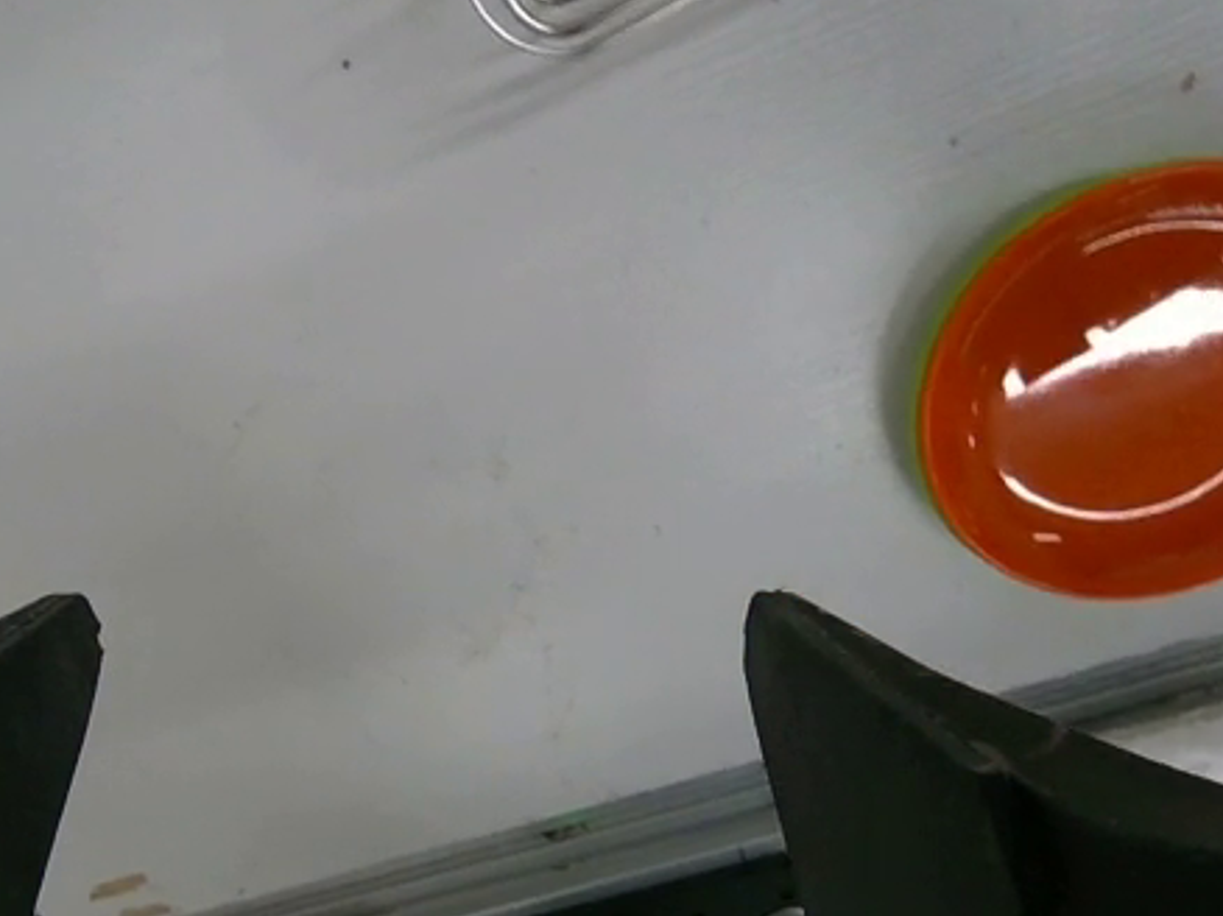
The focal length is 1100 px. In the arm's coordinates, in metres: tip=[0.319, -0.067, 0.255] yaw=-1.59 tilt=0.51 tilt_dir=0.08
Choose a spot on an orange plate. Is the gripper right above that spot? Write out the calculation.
Orange plate: pixel (1137, 353)
Spot straight below the gripper: (477, 275)
Error right in the picture: about 0.222 m
Error up in the picture: about -0.023 m
Picture right, in the arm's axes = (cos(yaw), sin(yaw)) = (cos(-1.59), sin(-1.59)) = (-0.019, -1.000)
Picture up, in the arm's axes = (-sin(yaw), cos(yaw)) = (1.000, -0.019)
Move = error right * picture right + error up * picture up = 0.222 * (-0.019, -1.000) + (-0.023) * (1.000, -0.019) = (-0.027, -0.222) m
Target = tip + move = (0.319, -0.067) + (-0.027, -0.222) = (0.292, -0.289) m
Length of the move = sqrt((-0.027)^2 + (-0.222)^2) = 0.224 m
Lined up (within 0.02 m)? 0.224 >= 0.02, so no
